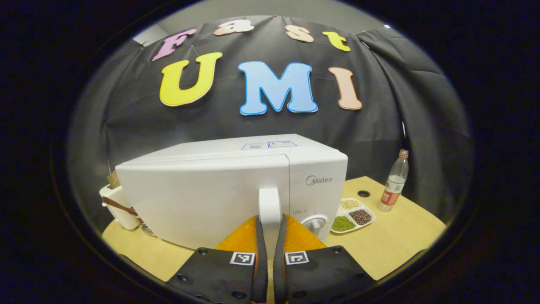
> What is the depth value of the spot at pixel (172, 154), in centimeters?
19.7 centimeters
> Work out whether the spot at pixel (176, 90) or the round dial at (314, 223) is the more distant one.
The spot at pixel (176, 90)
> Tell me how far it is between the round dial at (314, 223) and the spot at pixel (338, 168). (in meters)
0.099 meters
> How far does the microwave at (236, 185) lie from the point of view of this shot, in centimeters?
15.3 centimeters
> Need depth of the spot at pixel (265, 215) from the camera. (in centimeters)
12.4 centimeters
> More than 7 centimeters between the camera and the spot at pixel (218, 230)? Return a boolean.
True
